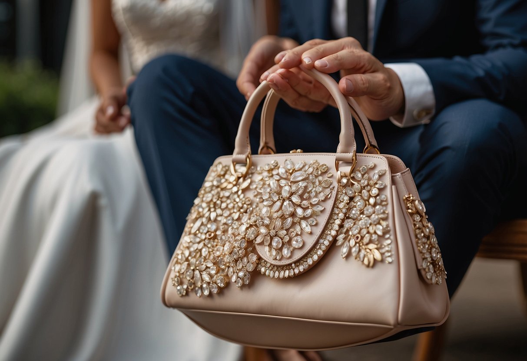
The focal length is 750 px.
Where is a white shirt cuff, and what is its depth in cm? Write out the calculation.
Pixel: (414, 94)
Endpoints: (409, 62), (418, 125)
Size in the image = sqrt((418 - 409)**2 + (125 - 62)**2) = 64 px
True size ~ 7.6 cm
Distance from the camera = focal length * true size / size in the image = 750 * 7.6 / 64 = 89.1 cm
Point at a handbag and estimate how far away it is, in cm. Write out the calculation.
Pixel: (308, 243)
Endpoints: (180, 241), (439, 249)
Size in the image = sqrt((439 - 180)**2 + (249 - 241)**2) = 259 px
True size ~ 27.5 cm
Distance from the camera = focal length * true size / size in the image = 750 * 27.5 / 259 = 79.6 cm
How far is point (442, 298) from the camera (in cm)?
77.9
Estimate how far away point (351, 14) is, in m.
1.035
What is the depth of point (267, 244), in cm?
80.8
